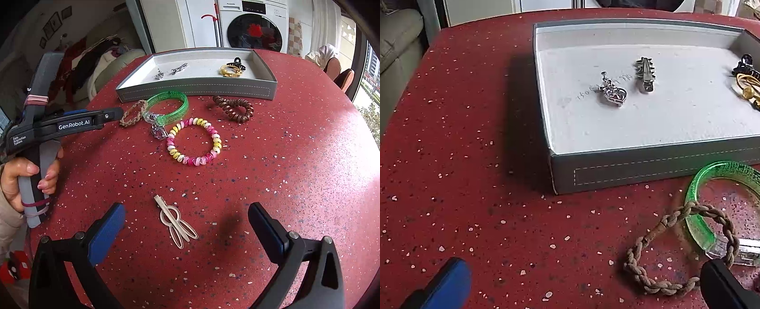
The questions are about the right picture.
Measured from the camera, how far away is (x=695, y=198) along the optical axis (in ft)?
0.486

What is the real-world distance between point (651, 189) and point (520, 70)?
192 mm

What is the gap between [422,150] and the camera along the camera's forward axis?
0.211 metres

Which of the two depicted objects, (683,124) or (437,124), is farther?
(437,124)

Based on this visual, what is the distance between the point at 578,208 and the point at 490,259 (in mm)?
61

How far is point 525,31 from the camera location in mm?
367

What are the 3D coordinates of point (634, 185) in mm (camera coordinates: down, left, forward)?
(20, -42, 175)

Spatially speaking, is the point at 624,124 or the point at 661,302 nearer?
the point at 661,302

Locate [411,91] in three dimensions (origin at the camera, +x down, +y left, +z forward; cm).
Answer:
(-7.5, 18.2, 27.7)

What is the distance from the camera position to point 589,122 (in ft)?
0.702

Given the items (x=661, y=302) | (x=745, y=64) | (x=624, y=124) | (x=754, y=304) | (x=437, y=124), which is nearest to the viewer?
(x=754, y=304)

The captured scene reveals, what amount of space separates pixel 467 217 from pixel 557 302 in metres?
0.078

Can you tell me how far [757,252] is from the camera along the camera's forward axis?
0.120 metres

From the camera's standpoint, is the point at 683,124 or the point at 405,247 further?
the point at 683,124

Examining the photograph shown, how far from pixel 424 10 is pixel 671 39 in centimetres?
97.2

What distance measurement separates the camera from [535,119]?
0.226 metres

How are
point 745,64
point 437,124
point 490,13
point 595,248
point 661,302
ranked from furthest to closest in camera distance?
point 490,13 → point 745,64 → point 437,124 → point 595,248 → point 661,302

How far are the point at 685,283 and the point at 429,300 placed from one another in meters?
0.116

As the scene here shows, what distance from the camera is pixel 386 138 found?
0.224 m

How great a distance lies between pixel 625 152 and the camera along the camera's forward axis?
0.487 ft

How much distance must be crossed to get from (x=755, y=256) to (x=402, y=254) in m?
0.212

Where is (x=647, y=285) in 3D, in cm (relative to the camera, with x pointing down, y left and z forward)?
(6.5, -3.8, 12.4)

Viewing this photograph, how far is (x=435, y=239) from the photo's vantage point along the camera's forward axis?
0.507 ft
